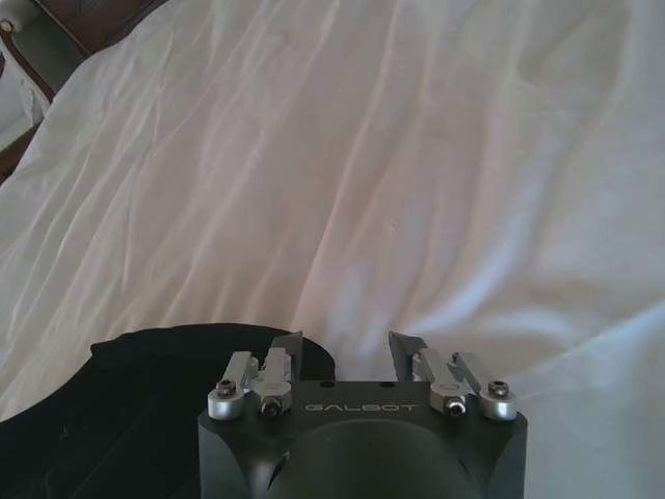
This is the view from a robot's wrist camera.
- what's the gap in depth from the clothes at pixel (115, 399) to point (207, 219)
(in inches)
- 4.4 inches
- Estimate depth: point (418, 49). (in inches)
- 15.3 inches
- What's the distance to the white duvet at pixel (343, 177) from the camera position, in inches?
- 13.4 inches
